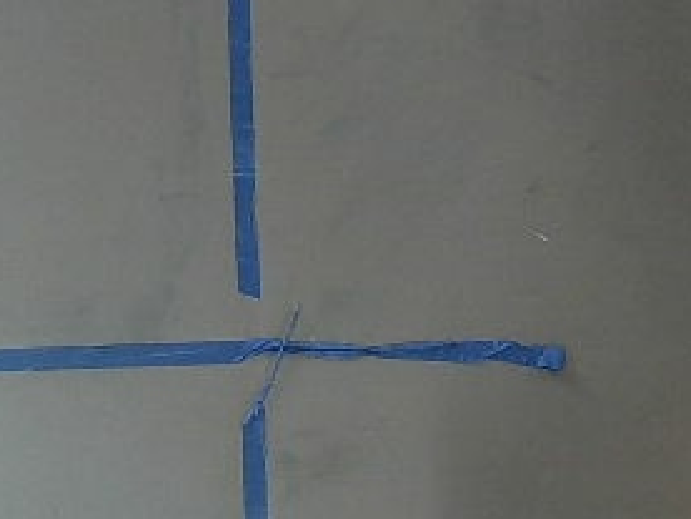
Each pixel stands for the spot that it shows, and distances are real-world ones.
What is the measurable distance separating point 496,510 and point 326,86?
0.198 meters

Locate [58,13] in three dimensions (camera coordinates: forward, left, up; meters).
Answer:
(0.499, 0.125, 0.107)

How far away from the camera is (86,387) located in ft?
1.621

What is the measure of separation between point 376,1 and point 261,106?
0.068 m

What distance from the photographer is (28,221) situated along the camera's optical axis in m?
0.494

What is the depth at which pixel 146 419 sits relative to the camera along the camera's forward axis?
19.54 inches

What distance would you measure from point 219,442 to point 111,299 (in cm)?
7.7

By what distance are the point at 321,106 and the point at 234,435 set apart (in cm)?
14.8

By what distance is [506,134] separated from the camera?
518mm

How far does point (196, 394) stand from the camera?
499 millimetres

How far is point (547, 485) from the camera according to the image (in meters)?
0.513

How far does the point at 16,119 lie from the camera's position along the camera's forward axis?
0.495 m

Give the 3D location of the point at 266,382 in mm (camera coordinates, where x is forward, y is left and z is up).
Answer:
(502, 34, -53)

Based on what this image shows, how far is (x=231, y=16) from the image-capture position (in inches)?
19.96

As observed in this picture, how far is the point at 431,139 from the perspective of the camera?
20.24 inches

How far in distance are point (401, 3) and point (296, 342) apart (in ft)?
0.506

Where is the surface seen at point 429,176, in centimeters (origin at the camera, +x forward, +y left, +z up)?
(51.3, -3.6, 3.6)

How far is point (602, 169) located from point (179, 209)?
18.5cm
